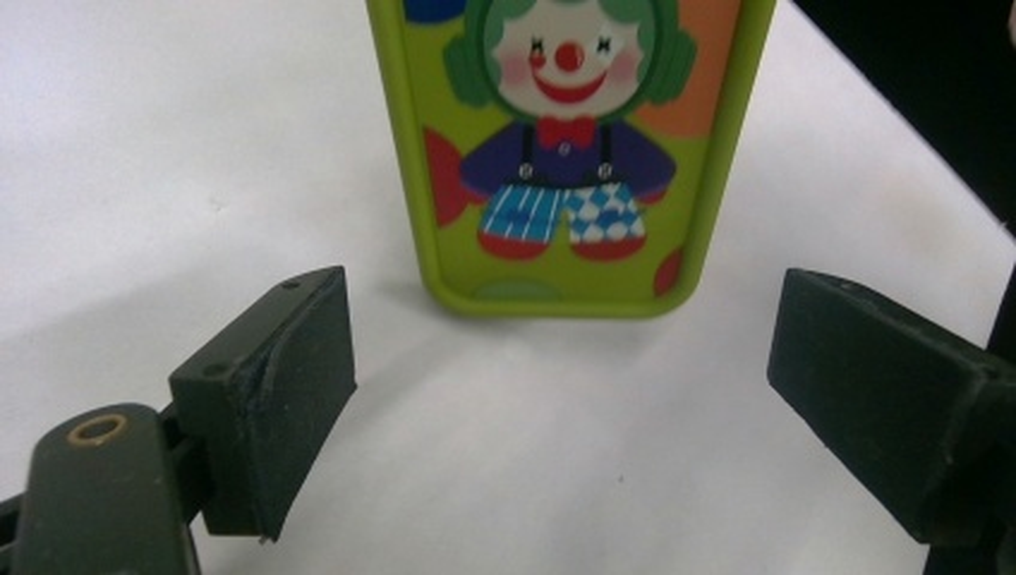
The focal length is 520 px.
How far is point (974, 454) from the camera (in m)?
0.065
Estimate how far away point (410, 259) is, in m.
0.162
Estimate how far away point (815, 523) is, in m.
0.183
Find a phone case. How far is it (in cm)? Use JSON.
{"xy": [569, 101], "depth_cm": 10.6}
